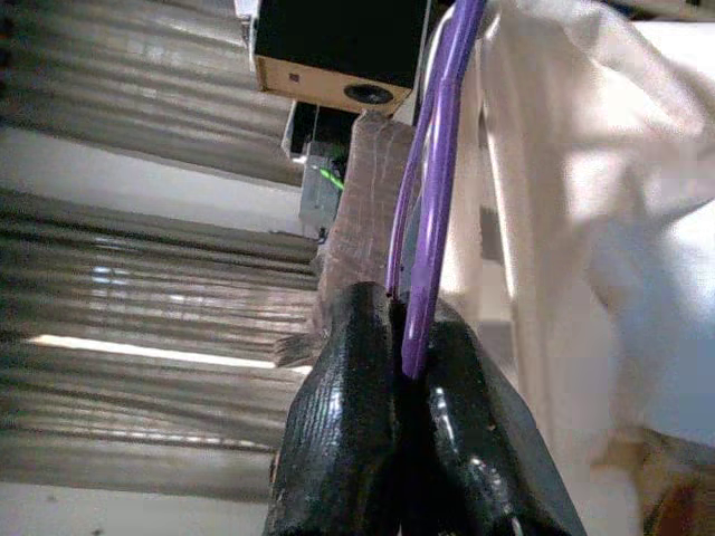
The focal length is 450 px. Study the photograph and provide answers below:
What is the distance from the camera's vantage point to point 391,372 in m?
0.063

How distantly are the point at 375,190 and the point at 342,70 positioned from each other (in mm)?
480

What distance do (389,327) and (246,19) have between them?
41.97 inches

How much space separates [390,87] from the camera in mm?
954

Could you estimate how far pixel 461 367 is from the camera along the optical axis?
0.064 m

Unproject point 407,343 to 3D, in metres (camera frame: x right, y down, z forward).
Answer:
(0.007, 0.011, 0.066)

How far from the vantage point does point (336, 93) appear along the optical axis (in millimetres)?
1045

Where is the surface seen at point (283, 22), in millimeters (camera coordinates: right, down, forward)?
(-148, -481, 886)

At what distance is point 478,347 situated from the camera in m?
0.068

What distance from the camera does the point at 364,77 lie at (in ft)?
3.038

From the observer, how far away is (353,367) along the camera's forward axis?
62 millimetres

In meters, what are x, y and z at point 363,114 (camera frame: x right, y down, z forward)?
(0.007, -0.180, 0.534)

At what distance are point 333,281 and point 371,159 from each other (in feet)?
0.658

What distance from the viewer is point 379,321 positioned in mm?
72

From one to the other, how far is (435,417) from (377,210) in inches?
20.28

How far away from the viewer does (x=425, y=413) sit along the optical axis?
62 mm
